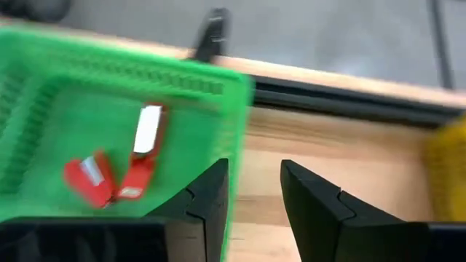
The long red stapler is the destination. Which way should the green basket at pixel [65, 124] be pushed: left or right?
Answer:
right
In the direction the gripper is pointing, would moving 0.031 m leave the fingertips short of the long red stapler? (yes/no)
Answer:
yes
